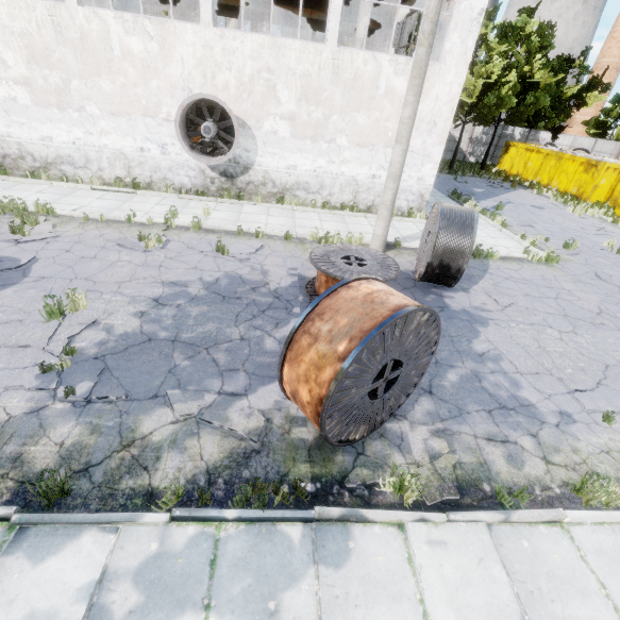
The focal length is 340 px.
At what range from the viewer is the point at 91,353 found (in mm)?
5522

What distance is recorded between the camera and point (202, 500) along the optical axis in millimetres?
3750

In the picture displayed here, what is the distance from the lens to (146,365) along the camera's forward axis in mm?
5441

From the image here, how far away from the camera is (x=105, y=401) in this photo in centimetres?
474

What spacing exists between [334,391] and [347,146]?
1225 cm

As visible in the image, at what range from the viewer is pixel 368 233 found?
12462mm

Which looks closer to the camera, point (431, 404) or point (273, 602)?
point (273, 602)

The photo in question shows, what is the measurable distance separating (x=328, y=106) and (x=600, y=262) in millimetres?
11664

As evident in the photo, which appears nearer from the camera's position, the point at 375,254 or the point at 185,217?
the point at 375,254

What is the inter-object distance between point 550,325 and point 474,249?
417 centimetres

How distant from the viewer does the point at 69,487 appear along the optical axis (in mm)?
3568

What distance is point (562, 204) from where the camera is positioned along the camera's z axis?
2204 cm

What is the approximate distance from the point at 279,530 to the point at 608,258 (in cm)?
1598

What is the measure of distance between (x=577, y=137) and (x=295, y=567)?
1683 inches

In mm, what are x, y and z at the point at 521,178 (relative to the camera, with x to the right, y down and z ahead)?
(17464, -10834, 28443)

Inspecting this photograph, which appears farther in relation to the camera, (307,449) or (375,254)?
(375,254)

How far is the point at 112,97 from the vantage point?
39.8 ft

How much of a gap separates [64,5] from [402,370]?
1494 cm

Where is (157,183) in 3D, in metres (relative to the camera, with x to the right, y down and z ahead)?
(-6.05, -5.01, 13.68)

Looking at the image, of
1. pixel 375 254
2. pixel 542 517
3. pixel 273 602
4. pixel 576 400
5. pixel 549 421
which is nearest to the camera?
pixel 273 602

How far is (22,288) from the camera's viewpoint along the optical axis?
270 inches

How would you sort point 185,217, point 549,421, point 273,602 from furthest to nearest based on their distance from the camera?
point 185,217, point 549,421, point 273,602

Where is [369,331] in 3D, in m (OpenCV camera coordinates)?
(0.62, 0.23, 3.54)
